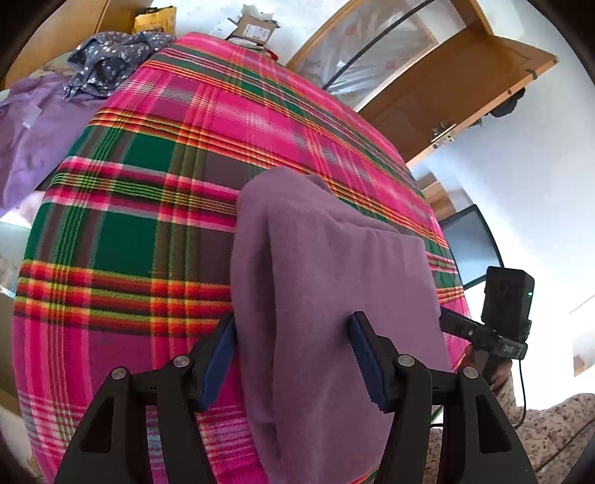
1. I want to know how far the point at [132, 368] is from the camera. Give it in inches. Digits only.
3.1
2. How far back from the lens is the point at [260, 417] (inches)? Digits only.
3.8
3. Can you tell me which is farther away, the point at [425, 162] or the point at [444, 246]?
point at [425, 162]
